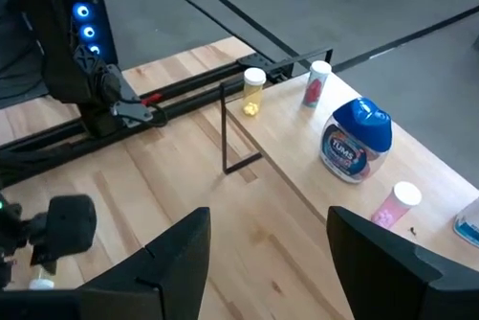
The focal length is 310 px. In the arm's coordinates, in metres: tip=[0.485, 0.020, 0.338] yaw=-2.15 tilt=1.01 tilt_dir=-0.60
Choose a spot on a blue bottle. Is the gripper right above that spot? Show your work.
Blue bottle: at (357, 141)
Spot straight below the gripper: below the picture
Error right in the picture ≈ 0.107 m
Error up in the picture ≈ 0.172 m
Picture right, in the arm's axes = (cos(yaw), sin(yaw)) = (cos(-2.15), sin(-2.15)) = (-0.547, -0.837)
Picture up, in the arm's axes = (-sin(yaw), cos(yaw)) = (0.837, -0.547)
Move = error right × picture right + error up × picture up = 0.107 × (-0.547, -0.837) + 0.172 × (0.837, -0.547) = (0.085, -0.184) m
Goal = tip + move = (0.485, 0.020) + (0.085, -0.184) = (0.570, -0.164) m
Distance to move = √(0.085² + (-0.184)²) = 0.203 m
Lined up (within 0.02 m)? 0.203 ≥ 0.02, so no
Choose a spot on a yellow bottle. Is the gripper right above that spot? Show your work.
Yellow bottle: at (255, 88)
Spot straight below the gripper: below the picture
Error right in the picture ≈ 0.004 m
Error up in the picture ≈ 0.270 m
Picture right, in the arm's axes = (cos(yaw), sin(yaw)) = (cos(-2.15), sin(-2.15)) = (-0.547, -0.837)
Picture up, in the arm's axes = (-sin(yaw), cos(yaw)) = (0.837, -0.547)
Move = error right × picture right + error up × picture up = 0.004 × (-0.547, -0.837) + 0.270 × (0.837, -0.547) = (0.224, -0.151) m
Goal = tip + move = (0.485, 0.020) + (0.224, -0.151) = (0.709, -0.131) m
Distance to move = √(0.224² + (-0.151)²) = 0.270 m
Lined up (within 0.02 m)? 0.270 ≥ 0.02, so no
